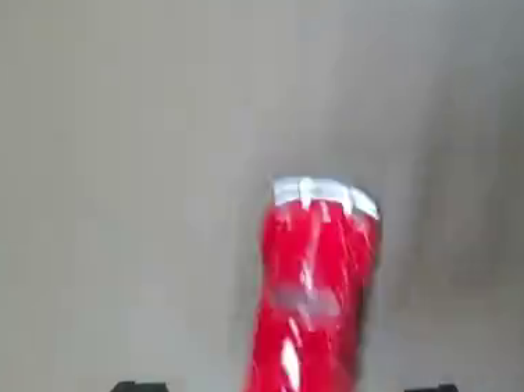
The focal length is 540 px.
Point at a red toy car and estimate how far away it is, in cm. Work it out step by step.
Position in the image: (309, 313)
Opposite edges: (255, 317), (361, 330)
Size in the image = √((361 - 255)² + (330 - 317)²) = 107 px
True size ≈ 4.3 cm
Distance from the camera = focal length · true size / size in the image = 540 · 4.3 / 107 = 21.7 cm
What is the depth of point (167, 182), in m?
0.233
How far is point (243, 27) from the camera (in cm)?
22.1
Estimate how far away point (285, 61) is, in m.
0.219
